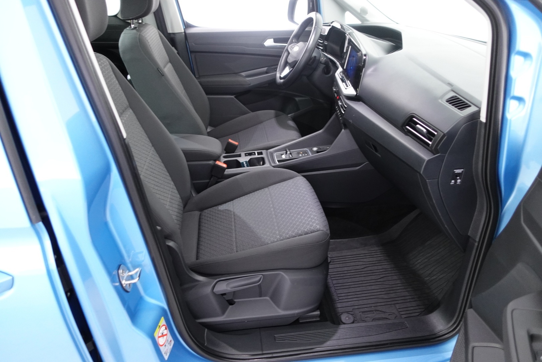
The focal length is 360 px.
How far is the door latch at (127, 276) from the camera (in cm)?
72.3
